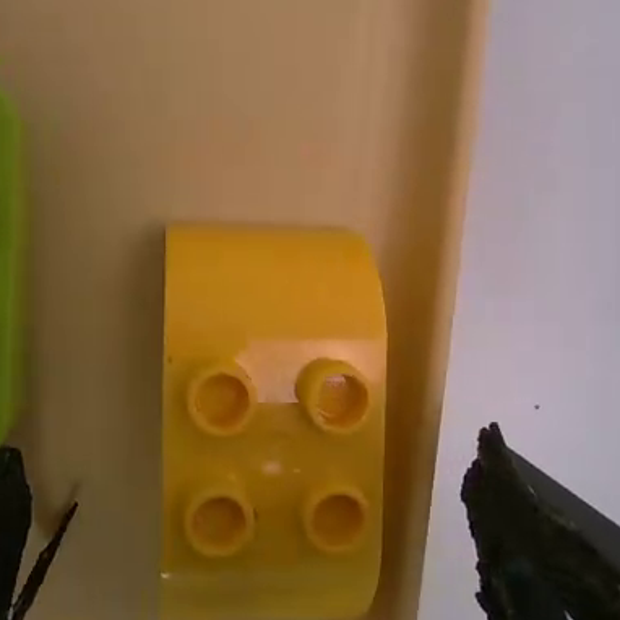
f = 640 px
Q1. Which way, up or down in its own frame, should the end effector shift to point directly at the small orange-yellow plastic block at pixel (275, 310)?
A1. For pointing at the small orange-yellow plastic block at pixel (275, 310), the required vertical shift in the gripper's frame is up.

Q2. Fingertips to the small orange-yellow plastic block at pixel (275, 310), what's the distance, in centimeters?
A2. Around 2.7 cm to the small orange-yellow plastic block at pixel (275, 310).

